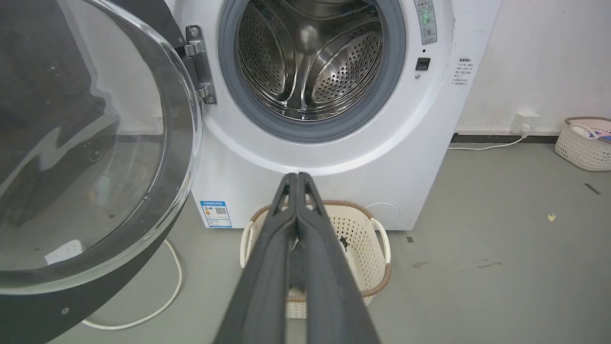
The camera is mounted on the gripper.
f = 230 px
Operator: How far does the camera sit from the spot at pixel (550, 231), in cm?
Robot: Roughly 68.0 cm.
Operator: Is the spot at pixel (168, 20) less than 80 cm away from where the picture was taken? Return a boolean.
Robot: true
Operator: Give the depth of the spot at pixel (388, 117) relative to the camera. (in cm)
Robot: The camera is 48.0 cm from the spot at pixel (388, 117).
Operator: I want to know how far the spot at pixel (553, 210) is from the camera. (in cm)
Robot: Close to 74.7 cm.
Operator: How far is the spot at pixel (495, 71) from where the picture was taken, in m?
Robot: Maybe 0.900 m.
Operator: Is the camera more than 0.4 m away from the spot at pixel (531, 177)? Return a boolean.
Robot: true
